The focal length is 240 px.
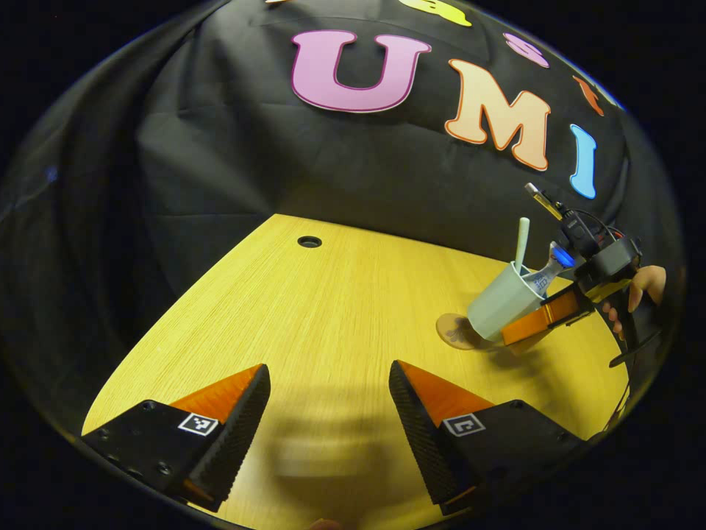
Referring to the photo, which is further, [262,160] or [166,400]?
[262,160]

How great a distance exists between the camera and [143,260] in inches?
20.26

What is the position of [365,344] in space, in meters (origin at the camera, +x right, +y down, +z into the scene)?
(0.019, 0.121, 0.298)

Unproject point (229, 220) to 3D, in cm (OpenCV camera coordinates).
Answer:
(-33.6, -14.2, 57.3)

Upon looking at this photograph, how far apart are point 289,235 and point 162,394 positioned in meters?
0.449

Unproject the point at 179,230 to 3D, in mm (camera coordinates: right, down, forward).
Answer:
(-495, -115, 534)

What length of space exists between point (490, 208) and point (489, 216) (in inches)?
1.10

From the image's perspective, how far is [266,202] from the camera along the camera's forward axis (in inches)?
22.93

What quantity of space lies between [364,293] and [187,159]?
1.911 ft

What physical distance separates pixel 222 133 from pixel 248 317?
1.715ft

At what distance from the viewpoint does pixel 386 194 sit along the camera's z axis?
567 millimetres

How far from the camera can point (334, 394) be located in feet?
0.736

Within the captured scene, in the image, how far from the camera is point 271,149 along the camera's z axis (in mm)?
494

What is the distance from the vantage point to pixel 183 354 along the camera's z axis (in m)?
0.210

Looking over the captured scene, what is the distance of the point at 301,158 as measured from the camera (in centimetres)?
51.2

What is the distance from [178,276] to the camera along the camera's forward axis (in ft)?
1.998

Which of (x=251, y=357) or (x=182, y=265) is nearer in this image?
(x=251, y=357)

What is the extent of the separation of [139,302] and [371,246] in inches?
30.20

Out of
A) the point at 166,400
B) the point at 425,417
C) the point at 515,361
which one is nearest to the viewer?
the point at 425,417

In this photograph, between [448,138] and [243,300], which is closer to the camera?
[243,300]

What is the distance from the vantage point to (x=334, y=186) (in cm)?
55.9

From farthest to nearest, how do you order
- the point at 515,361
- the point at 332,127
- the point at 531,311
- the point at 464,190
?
the point at 464,190, the point at 332,127, the point at 515,361, the point at 531,311

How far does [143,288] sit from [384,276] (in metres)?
0.748
